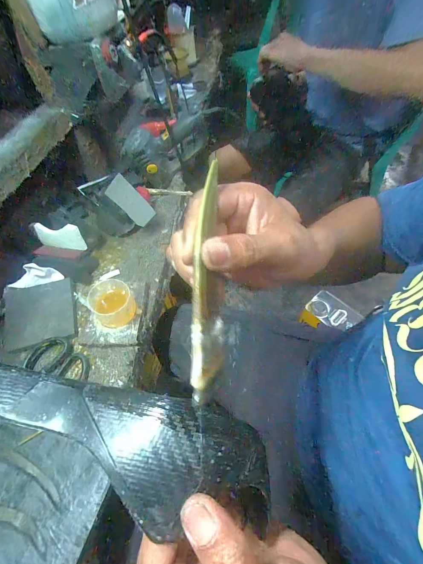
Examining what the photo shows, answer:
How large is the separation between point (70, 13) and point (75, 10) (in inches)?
0.45

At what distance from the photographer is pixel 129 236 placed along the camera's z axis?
0.554 metres

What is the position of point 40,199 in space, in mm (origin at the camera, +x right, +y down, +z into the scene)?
(-370, -177, 543)

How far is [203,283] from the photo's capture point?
0.145 metres

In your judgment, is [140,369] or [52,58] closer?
[140,369]

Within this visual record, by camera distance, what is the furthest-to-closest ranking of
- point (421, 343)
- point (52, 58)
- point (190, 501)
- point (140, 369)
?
point (52, 58) > point (140, 369) > point (421, 343) > point (190, 501)

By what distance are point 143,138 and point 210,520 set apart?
0.693m

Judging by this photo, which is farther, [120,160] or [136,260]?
[120,160]

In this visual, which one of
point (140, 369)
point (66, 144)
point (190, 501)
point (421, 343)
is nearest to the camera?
point (190, 501)

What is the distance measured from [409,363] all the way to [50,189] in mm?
698

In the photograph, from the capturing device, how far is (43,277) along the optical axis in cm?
46.9

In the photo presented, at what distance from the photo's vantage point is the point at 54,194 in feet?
1.885

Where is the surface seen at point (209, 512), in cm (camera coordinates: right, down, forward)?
(-0.2, 10.9, 12.2)

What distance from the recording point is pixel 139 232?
555mm

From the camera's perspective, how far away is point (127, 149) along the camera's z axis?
0.634 metres

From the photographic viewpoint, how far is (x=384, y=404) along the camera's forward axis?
0.262m

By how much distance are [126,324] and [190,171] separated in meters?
0.477

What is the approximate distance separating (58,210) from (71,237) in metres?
0.121

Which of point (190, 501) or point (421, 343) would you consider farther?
point (421, 343)

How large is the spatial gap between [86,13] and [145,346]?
57.6 centimetres

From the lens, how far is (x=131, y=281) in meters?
0.483

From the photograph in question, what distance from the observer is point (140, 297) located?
45.6 cm

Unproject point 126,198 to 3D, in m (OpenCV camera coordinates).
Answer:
(-0.176, -0.171, 0.516)
